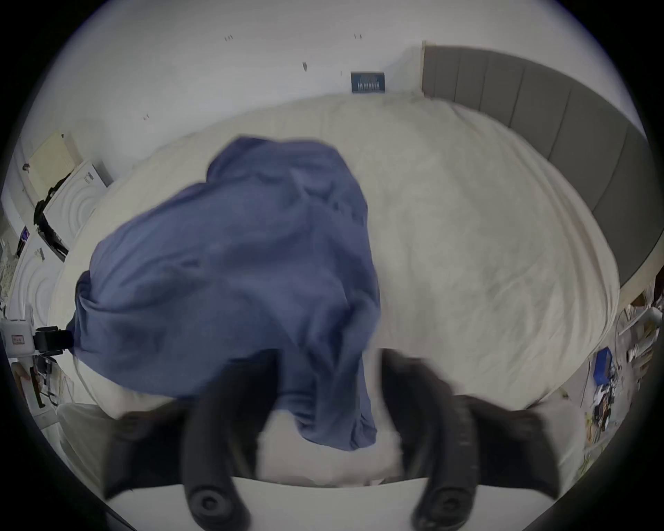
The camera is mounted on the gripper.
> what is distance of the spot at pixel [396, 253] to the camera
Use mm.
~181 mm
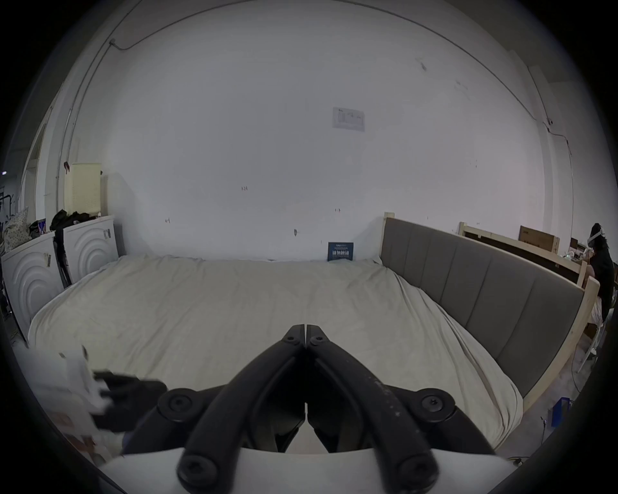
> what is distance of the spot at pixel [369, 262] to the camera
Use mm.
~1125 mm
